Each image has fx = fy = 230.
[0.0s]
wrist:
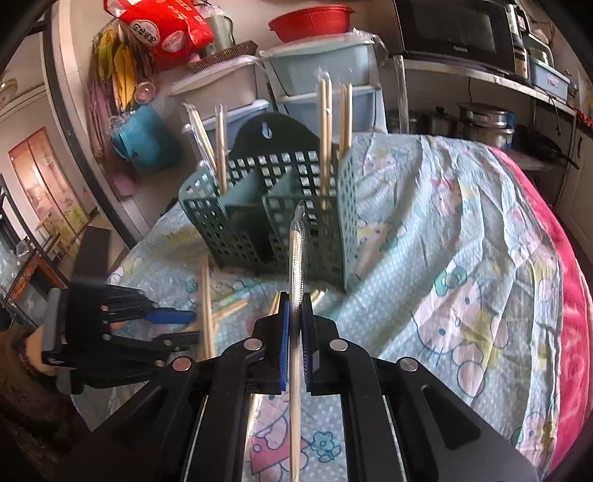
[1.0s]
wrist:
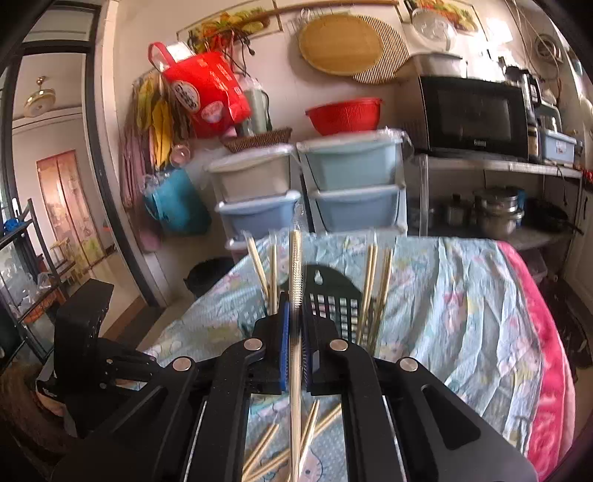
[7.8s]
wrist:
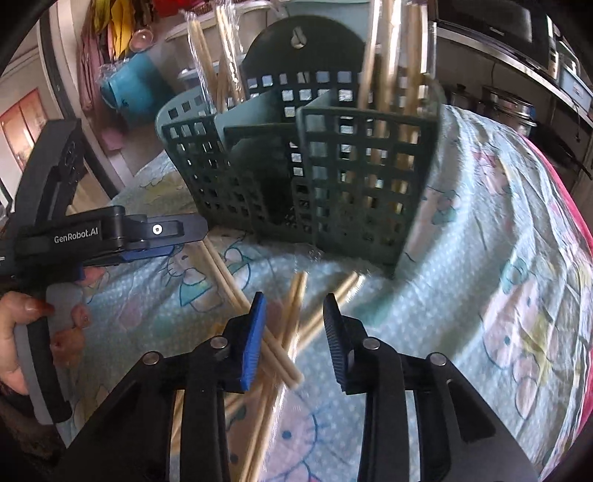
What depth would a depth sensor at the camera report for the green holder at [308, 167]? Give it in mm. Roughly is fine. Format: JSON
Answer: {"answer_mm": 113}
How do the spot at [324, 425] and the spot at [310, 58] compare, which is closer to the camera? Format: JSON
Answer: {"answer": "spot at [324, 425]"}
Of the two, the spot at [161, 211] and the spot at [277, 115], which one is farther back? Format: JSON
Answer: {"answer": "spot at [161, 211]"}
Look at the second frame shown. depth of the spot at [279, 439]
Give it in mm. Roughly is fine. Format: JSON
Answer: {"answer_mm": 208}
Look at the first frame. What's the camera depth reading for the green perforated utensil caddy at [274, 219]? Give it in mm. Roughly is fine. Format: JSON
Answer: {"answer_mm": 194}
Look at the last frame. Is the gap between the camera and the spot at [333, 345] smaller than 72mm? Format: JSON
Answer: {"answer": false}
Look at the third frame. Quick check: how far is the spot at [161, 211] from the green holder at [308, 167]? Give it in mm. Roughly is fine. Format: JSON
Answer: {"answer_mm": 205}
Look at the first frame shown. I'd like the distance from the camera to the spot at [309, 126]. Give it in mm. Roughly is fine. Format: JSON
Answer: {"answer_mm": 678}
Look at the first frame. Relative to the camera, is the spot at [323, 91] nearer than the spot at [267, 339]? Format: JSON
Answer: {"answer": false}
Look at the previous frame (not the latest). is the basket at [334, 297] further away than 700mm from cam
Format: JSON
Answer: {"answer": false}
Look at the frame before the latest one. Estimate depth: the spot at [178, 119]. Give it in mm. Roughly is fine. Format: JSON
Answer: {"answer_mm": 968}
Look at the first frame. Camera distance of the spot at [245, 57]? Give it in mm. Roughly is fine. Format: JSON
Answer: {"answer_mm": 516}
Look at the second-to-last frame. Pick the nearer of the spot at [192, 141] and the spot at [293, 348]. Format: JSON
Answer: {"answer": "spot at [293, 348]"}
